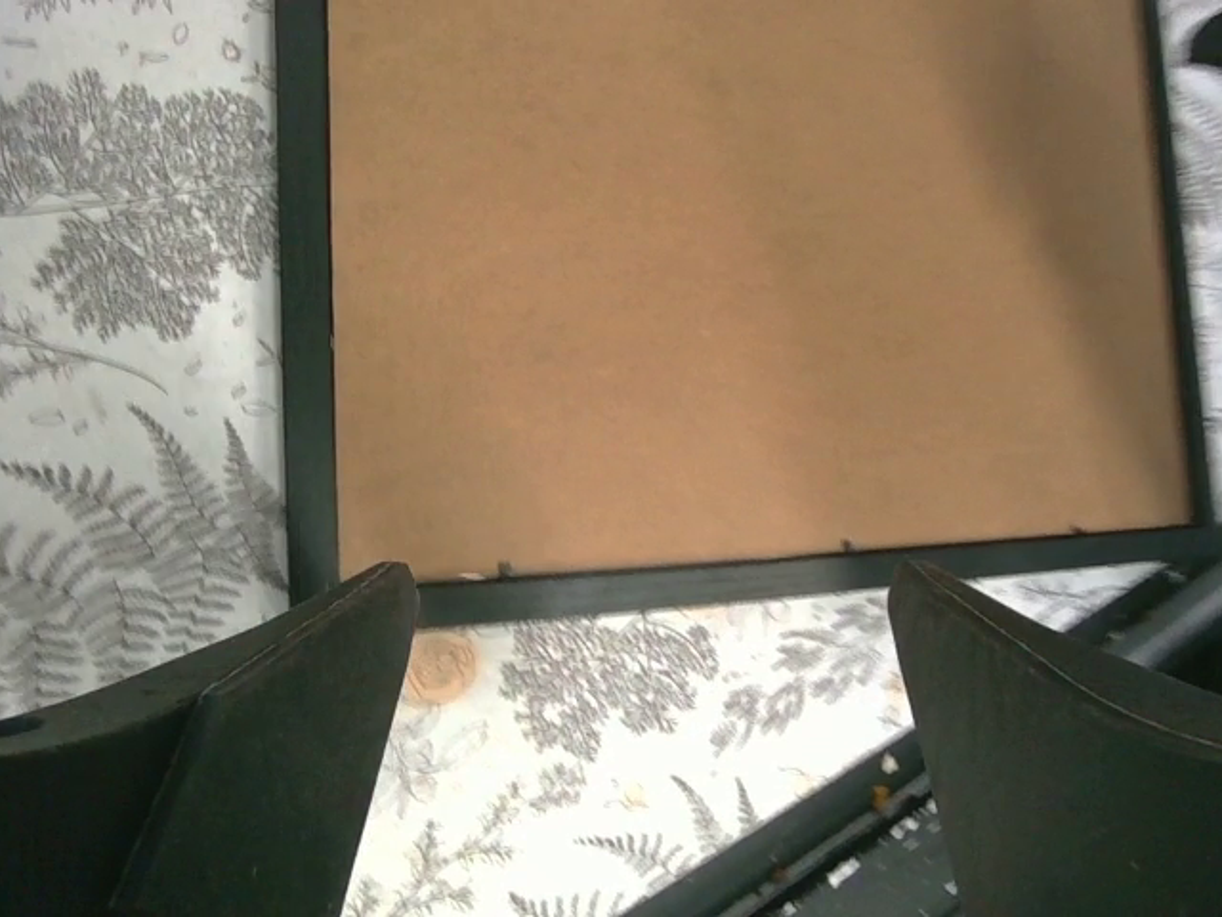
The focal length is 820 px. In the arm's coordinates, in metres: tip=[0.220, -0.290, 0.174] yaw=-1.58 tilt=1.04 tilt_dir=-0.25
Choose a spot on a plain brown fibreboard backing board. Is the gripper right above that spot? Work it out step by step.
Plain brown fibreboard backing board: pixel (751, 281)
Where the gripper would land: (491, 565)
Gap right in the picture ≈ 0.103 m
Gap up in the picture ≈ 0.118 m
Picture right, in the arm's axes = (cos(yaw), sin(yaw)) = (cos(-1.58), sin(-1.58)) = (-0.009, -1.000)
Picture up, in the arm's axes = (-sin(yaw), cos(yaw)) = (1.000, -0.009)
Move = gap right · picture right + gap up · picture up = 0.103 · (-0.009, -1.000) + 0.118 · (1.000, -0.009) = (0.117, -0.104) m
New position = tip + move = (0.220, -0.290) + (0.117, -0.104) = (0.337, -0.394) m
Distance to move = √(0.117² + (-0.104)²) = 0.157 m
Lined up (within 0.02 m)? 0.157 ≥ 0.02, so no
